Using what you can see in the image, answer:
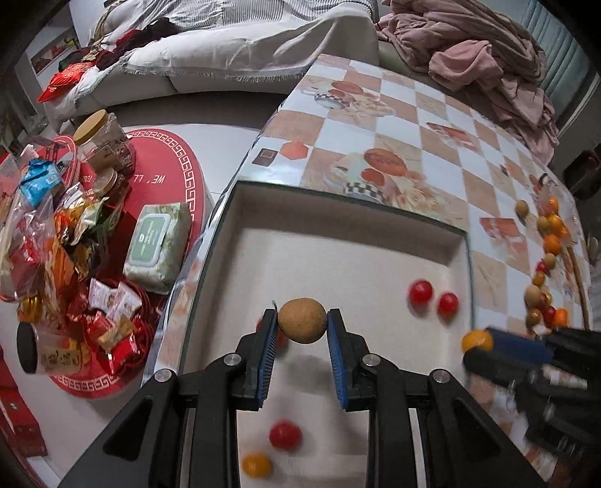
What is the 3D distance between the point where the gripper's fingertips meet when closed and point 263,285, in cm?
5.8

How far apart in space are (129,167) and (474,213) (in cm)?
70.8

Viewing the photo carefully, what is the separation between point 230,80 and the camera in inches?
31.27

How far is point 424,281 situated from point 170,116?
149.8cm

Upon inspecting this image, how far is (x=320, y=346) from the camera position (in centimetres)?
16.3

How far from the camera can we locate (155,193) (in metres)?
0.43

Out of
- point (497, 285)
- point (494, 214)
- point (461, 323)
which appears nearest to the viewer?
point (461, 323)

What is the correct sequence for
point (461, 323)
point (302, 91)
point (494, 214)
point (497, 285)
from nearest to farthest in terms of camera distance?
point (461, 323) < point (497, 285) < point (494, 214) < point (302, 91)

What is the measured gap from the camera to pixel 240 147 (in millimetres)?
940

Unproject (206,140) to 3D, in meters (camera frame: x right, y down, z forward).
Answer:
(-0.468, -0.565, 0.957)

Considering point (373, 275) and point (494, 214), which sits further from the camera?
point (494, 214)

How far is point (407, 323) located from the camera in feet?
0.57

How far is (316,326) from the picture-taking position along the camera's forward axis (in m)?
0.11

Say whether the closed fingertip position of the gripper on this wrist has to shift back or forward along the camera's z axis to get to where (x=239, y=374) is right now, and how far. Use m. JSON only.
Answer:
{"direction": "back", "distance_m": 0.053}

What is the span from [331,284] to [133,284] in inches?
13.13

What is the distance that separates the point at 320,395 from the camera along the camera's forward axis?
0.15 metres

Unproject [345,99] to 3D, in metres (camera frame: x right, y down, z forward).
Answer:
(0.063, -0.233, 0.283)

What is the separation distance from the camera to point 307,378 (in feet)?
0.50

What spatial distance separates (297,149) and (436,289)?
0.663 ft

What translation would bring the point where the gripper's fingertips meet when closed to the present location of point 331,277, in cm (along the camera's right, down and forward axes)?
(2.3, -1.8, 5.3)

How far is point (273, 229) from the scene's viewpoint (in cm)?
19.6

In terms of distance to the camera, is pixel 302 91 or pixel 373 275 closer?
pixel 373 275

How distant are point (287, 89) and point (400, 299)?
995 mm

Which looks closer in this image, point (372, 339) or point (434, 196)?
point (372, 339)

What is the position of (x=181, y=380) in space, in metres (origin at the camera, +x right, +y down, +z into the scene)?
(-0.046, 0.047, 0.070)

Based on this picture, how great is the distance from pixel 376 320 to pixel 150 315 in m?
0.35

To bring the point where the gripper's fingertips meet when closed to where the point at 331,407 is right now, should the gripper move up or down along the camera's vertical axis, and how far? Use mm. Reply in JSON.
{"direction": "down", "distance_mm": 78}
